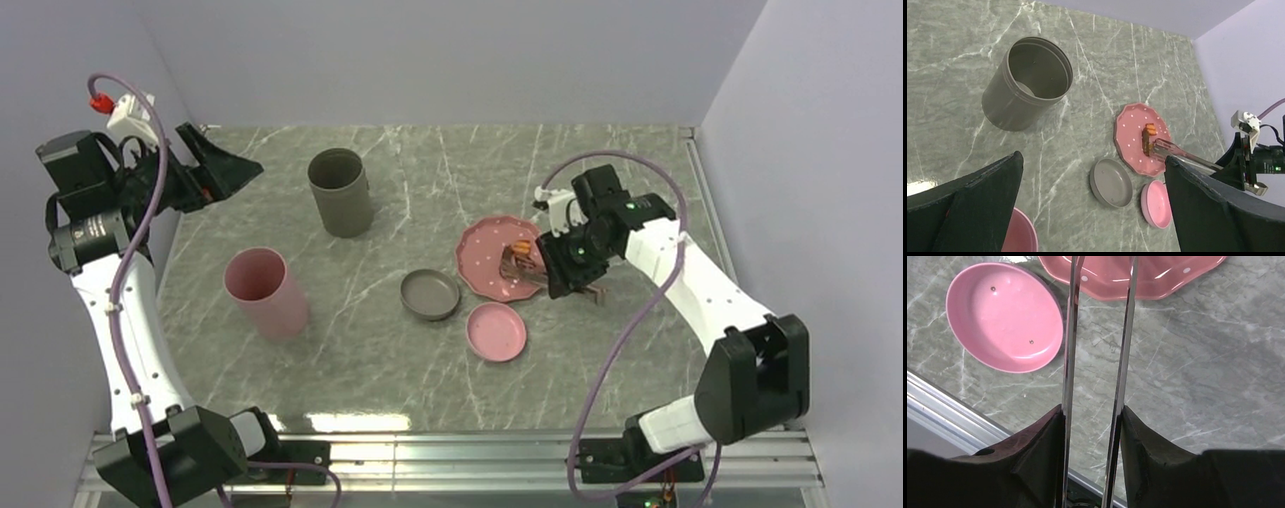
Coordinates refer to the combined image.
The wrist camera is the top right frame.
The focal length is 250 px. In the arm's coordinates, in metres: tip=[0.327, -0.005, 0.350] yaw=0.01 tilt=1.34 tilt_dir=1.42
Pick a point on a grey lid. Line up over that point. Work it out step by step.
Grey lid: at (1111, 182)
Spot straight below the gripper: (982, 207)
Offset right in the picture ≈ 0.261 m
Offset up in the picture ≈ 0.075 m
Picture right, in the arm's axes = (cos(yaw), sin(yaw)) = (cos(0.01), sin(0.01)) = (1.000, 0.010)
Picture up, in the arm's axes = (-sin(yaw), cos(yaw)) = (-0.010, 1.000)
Move = offset right · picture right + offset up · picture up = 0.261 · (1.000, 0.010) + 0.075 · (-0.010, 1.000) = (0.260, 0.078) m
New position = tip + move = (0.327, -0.005) + (0.260, 0.078) = (0.587, 0.073) m
Length of the move = √(0.260² + 0.078²) = 0.271 m
Already lined up (within 0.02 m)? 0.271 ≥ 0.02, so no
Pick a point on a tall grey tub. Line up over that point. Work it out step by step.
Tall grey tub: at (1029, 81)
Spot straight below the gripper: (982, 207)
Offset right in the picture ≈ 0.032 m
Offset up in the picture ≈ 0.237 m
Picture right, in the arm's axes = (cos(yaw), sin(yaw)) = (cos(0.01), sin(0.01)) = (1.000, 0.010)
Picture up, in the arm's axes = (-sin(yaw), cos(yaw)) = (-0.010, 1.000)
Move = offset right · picture right + offset up · picture up = 0.032 · (1.000, 0.010) + 0.237 · (-0.010, 1.000) = (0.030, 0.237) m
New position = tip + move = (0.327, -0.005) + (0.030, 0.237) = (0.357, 0.232) m
Length of the move = √(0.030² + 0.237²) = 0.239 m
Already lined up (within 0.02 m)? 0.239 ≥ 0.02, so no
